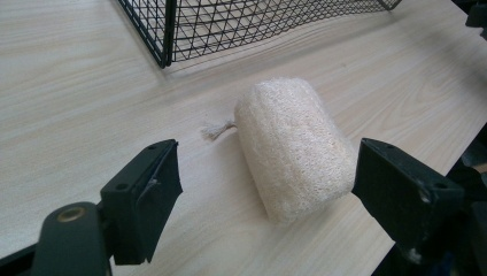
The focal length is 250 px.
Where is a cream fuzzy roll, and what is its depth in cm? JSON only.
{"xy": [300, 153], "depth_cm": 13.2}
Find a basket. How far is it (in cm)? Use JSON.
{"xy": [188, 29], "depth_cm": 22.6}
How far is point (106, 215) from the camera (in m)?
0.07
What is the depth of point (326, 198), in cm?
12.3
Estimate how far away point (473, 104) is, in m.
0.33
